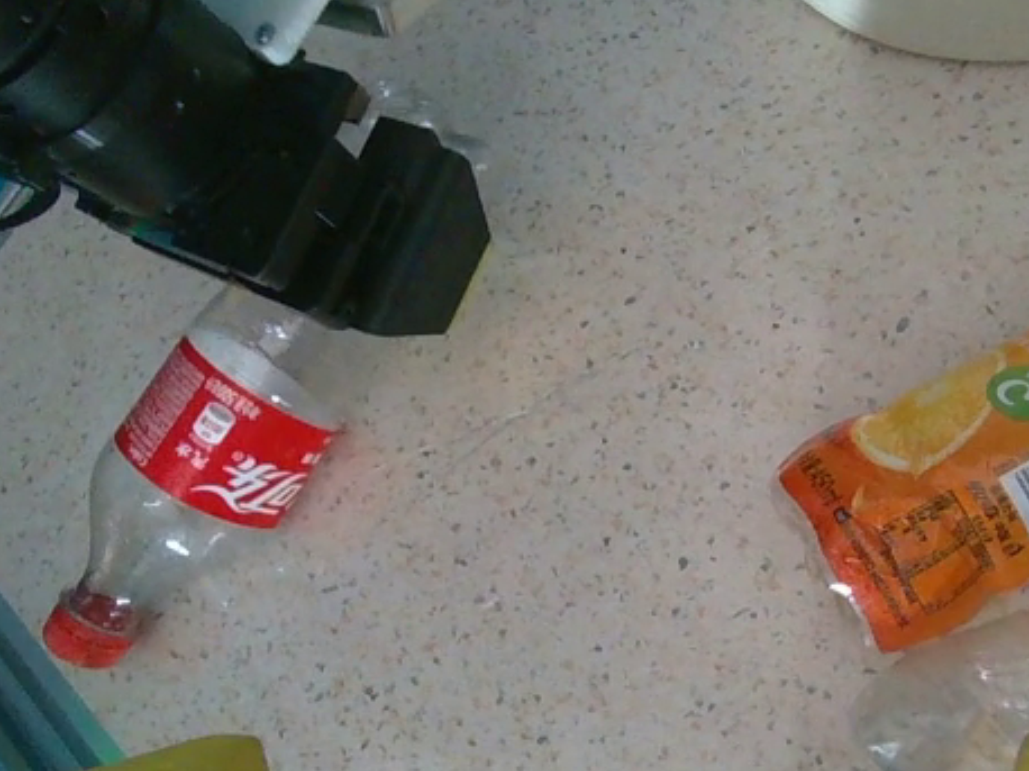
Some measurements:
With the gripper fingers opening to 1.5cm, is the red cap located at column 90, row 628 narrow enough to fit between them? True or false?
Answer: false
answer left or right: which way must the red cap located at column 90, row 628 move to be horizontally centred in the image?
Answer: right
